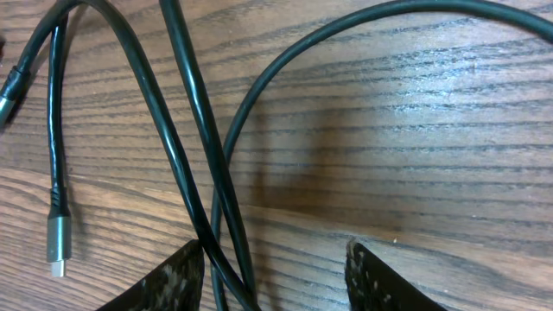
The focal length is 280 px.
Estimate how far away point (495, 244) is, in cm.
10.1
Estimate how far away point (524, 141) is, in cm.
9.6
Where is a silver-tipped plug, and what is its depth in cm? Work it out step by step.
Pixel: (58, 238)
Opposite edges: (58, 217), (58, 276)
Apparent span = 276 − 217 = 59 px
Physical span ≈ 2.8 cm
Distance from the camera = focal length × physical span / apparent span = 280 × 2.8 / 59 = 13.3 cm
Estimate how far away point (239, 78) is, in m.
0.119
